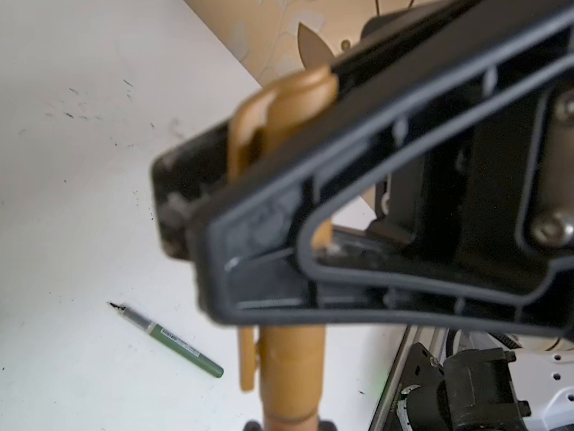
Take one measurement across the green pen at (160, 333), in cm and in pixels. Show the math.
Real size ≈ 12.4 cm
Opposite edges: (110, 302), (222, 373)
Apparent size = √((222 - 110)² + (373 - 302)²) = 133 px
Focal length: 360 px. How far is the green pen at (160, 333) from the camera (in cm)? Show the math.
Depth = focal length × real size / apparent size = 360 × 12.4 / 133 = 33.6 cm
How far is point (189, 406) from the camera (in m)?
0.333
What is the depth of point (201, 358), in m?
0.349
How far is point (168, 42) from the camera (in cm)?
55.8
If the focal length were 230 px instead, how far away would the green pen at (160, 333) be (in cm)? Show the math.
Depth = focal length × real size / apparent size = 230 × 12.4 / 133 = 21.4 cm
